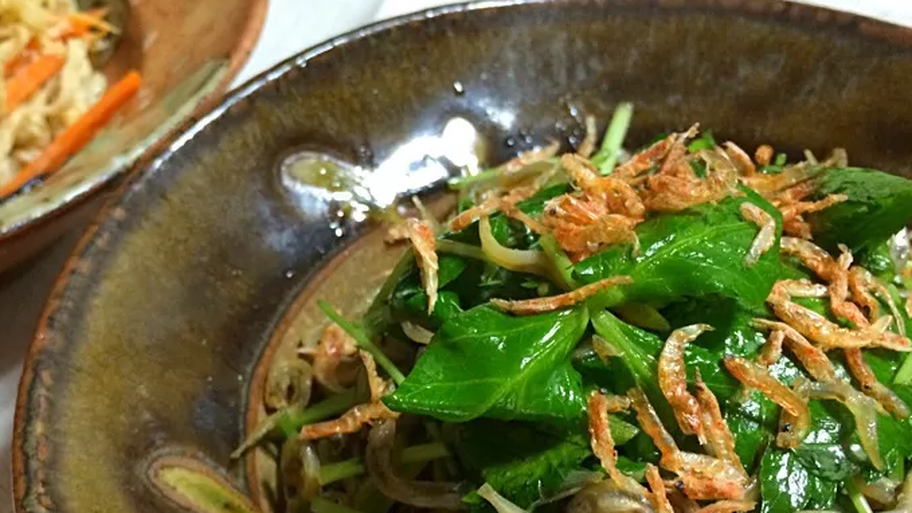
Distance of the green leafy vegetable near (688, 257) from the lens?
The camera is 254 millimeters from the green leafy vegetable near (688, 257).
